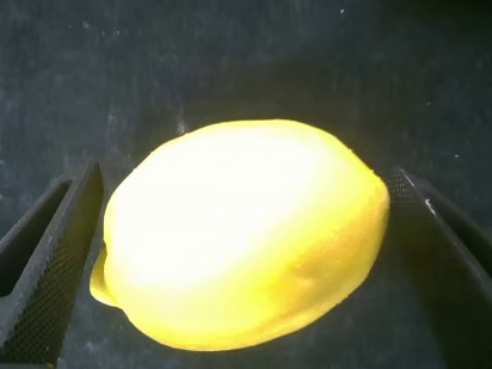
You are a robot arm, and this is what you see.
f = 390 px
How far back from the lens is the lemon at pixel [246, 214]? 9.4 centimetres
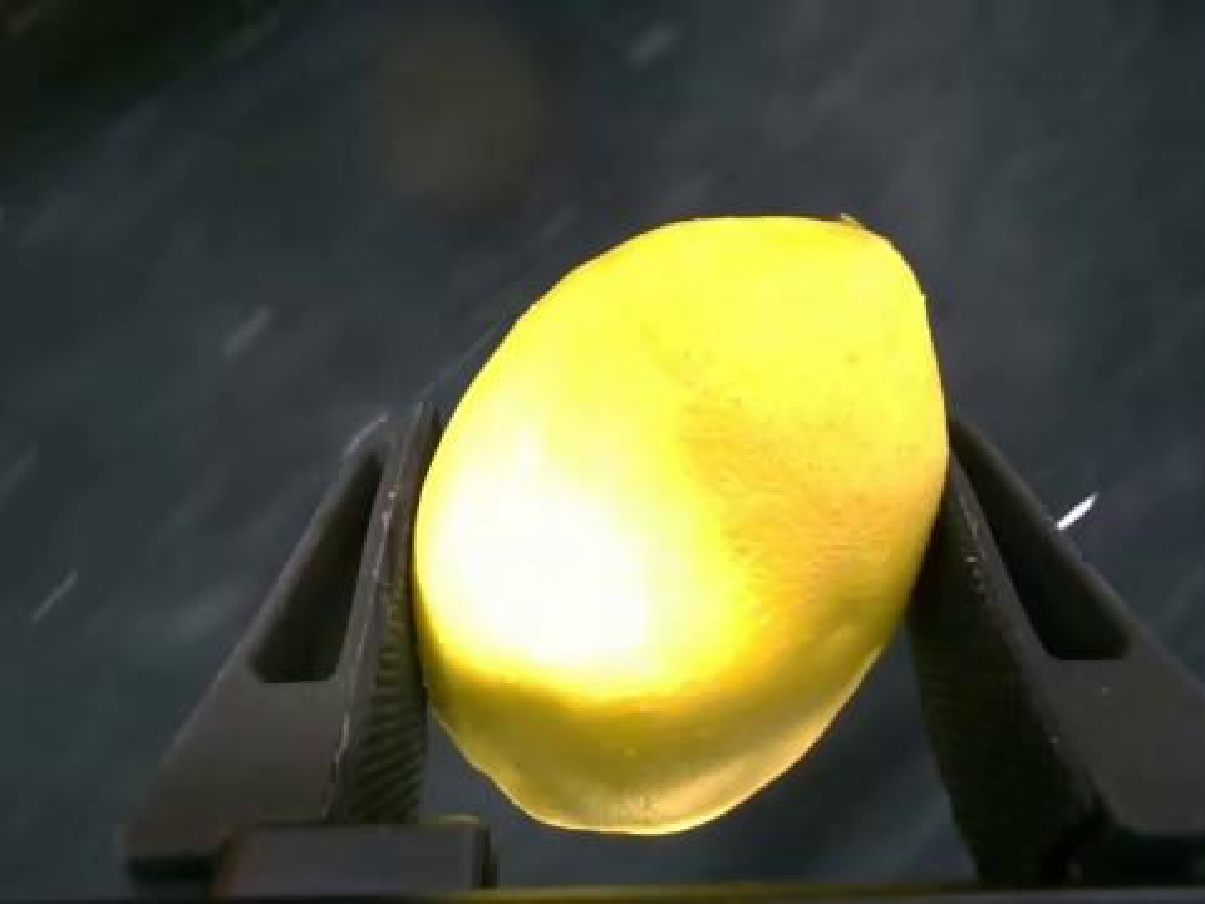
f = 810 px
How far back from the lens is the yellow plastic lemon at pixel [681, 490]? 8.1 centimetres
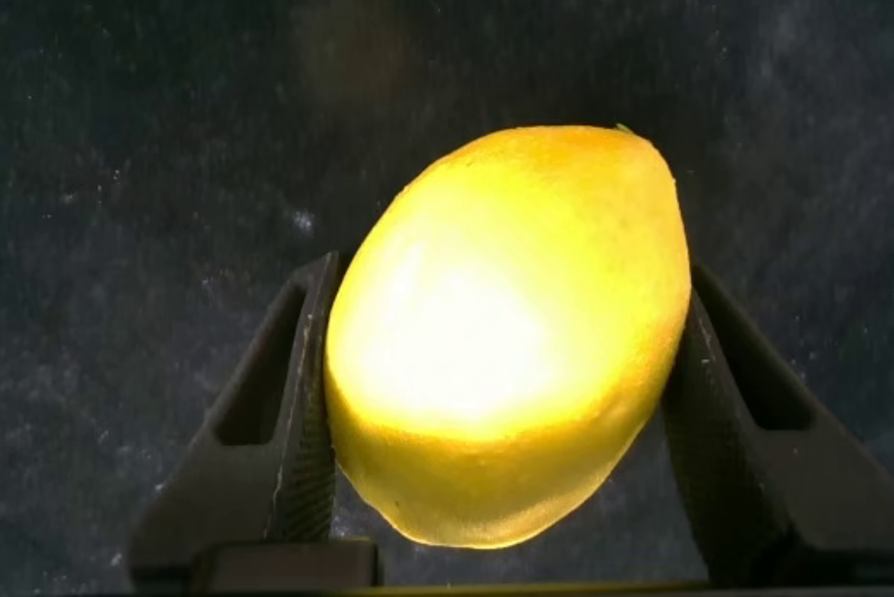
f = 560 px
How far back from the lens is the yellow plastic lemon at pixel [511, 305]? 8.3 centimetres
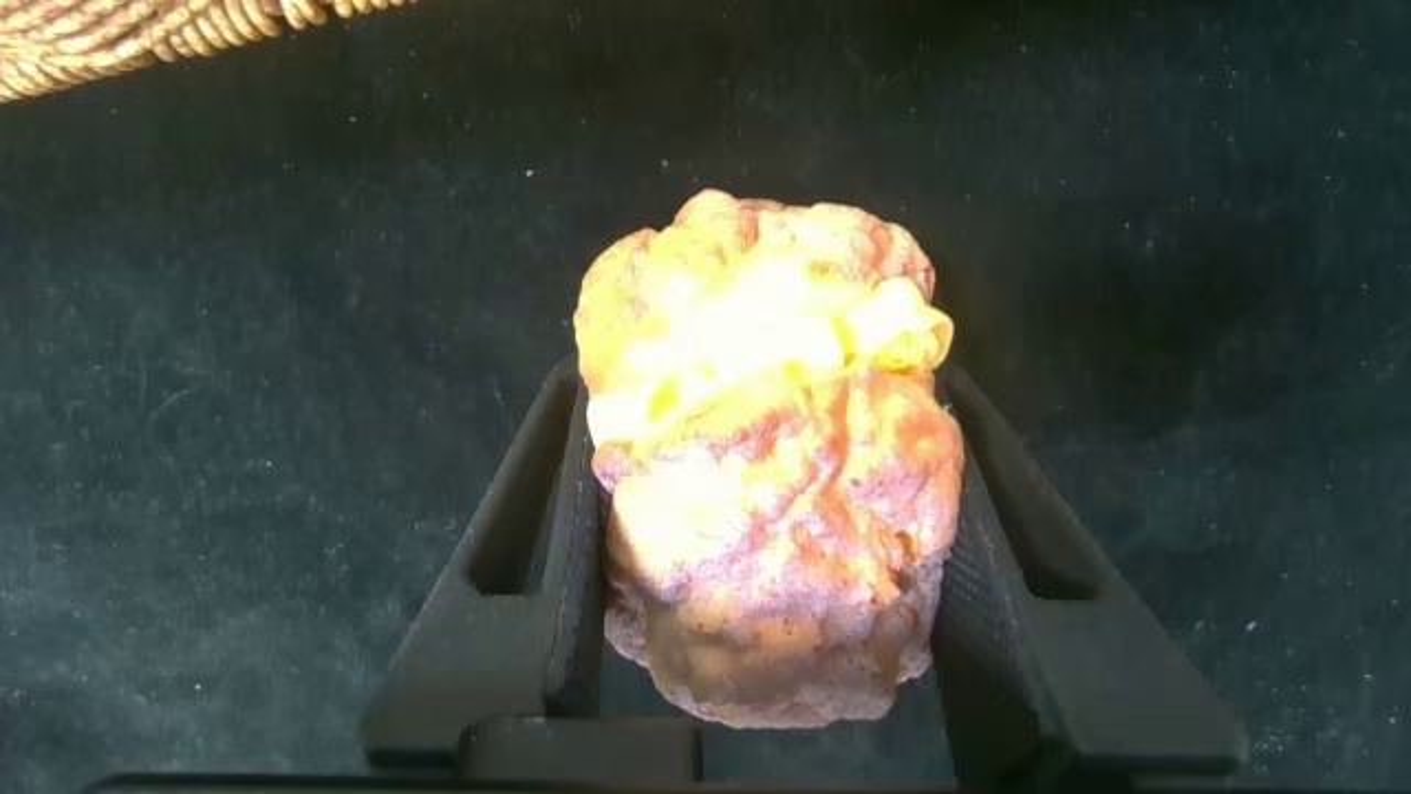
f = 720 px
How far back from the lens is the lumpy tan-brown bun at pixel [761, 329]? 9.1 centimetres
